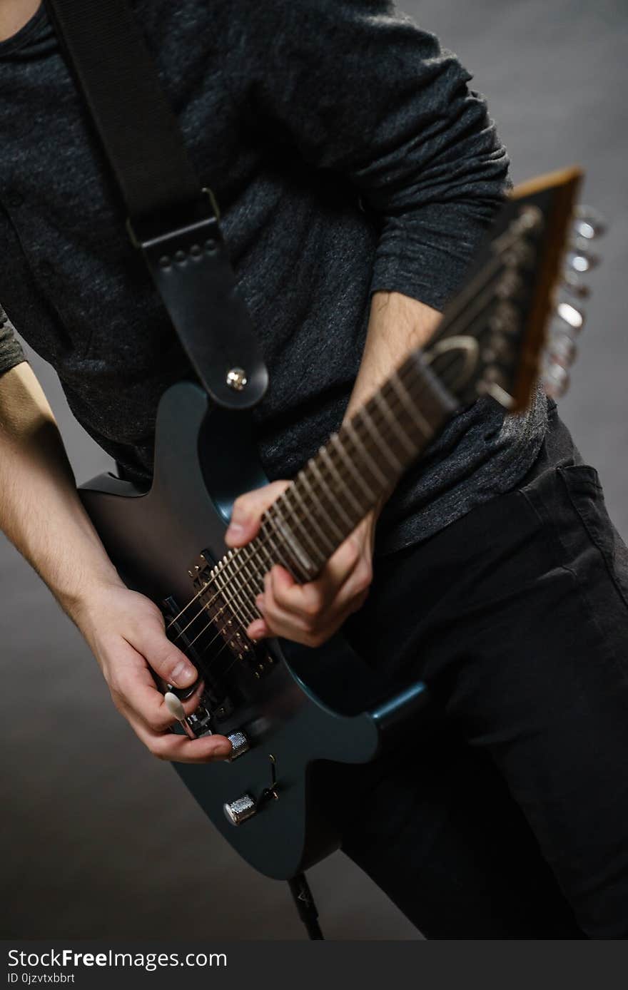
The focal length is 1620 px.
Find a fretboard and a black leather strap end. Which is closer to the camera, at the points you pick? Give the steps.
Fretboard: at (352, 472), depth ≈ 92.4 cm
Black leather strap end: at (206, 308), depth ≈ 109.0 cm
Comparison: 92.4 < 109.0
Answer: fretboard
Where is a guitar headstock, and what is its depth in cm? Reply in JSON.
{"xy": [521, 297], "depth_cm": 82.4}
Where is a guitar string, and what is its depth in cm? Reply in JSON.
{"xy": [262, 543], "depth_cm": 104.2}
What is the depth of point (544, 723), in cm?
108.2
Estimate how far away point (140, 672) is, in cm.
119.2
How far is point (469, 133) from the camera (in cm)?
109.6
